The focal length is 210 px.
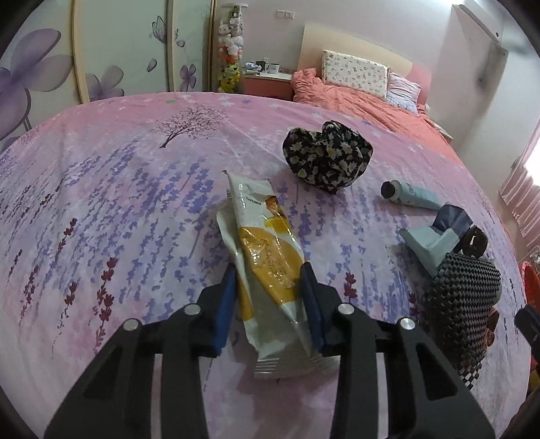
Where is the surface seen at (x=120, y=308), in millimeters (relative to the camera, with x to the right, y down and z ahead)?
(-93, 56, 99)

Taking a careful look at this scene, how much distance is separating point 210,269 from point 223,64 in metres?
2.127

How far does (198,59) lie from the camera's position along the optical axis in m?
1.379

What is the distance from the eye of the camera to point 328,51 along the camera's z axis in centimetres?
139.2

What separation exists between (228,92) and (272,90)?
1.595 ft

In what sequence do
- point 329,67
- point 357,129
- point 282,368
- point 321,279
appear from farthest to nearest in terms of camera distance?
point 329,67 → point 357,129 → point 321,279 → point 282,368

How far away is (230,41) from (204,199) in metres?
1.988

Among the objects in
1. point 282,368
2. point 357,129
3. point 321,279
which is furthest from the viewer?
point 357,129

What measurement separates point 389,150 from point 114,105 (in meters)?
0.529

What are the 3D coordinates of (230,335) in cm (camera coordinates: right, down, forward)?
(-2.2, 6.5, 10.4)

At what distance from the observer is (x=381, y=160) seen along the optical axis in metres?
0.255

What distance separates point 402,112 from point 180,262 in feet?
6.884

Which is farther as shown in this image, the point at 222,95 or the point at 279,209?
the point at 222,95

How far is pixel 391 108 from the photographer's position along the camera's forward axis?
4.746 ft

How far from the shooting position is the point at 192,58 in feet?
4.148

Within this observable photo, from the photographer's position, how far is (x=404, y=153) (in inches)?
11.47

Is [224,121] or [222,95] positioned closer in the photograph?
[224,121]

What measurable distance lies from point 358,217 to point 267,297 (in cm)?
11.9

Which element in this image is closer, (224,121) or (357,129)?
(224,121)

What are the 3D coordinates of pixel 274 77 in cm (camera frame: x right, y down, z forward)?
(4.1, -120.8, 151.1)

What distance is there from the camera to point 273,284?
0.331 feet

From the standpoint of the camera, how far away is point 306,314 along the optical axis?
0.094 m

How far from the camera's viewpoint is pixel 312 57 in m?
1.517
